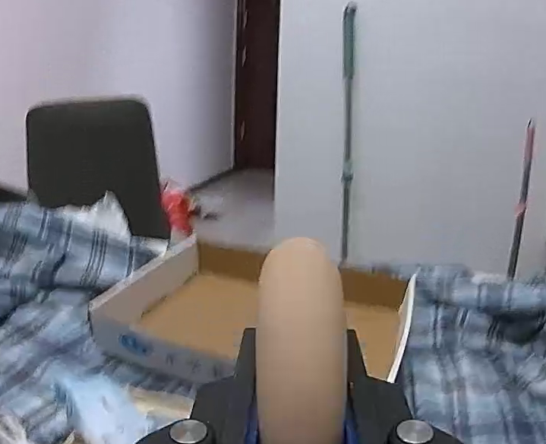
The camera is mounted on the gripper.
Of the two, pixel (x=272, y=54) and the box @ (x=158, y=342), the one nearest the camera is the box @ (x=158, y=342).
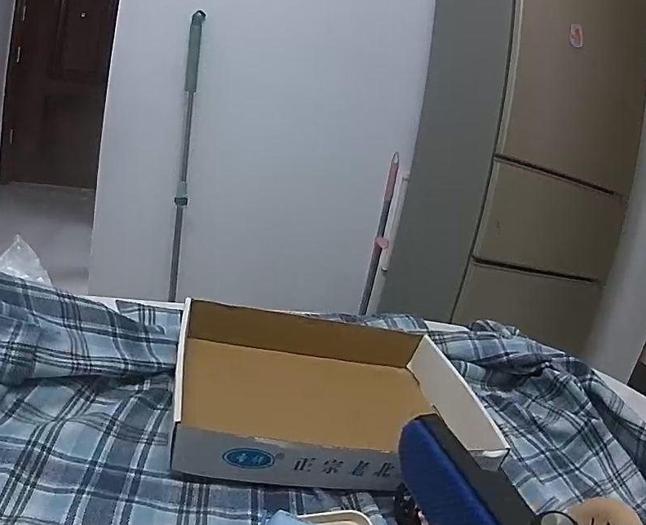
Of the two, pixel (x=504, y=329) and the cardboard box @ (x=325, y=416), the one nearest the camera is the cardboard box @ (x=325, y=416).
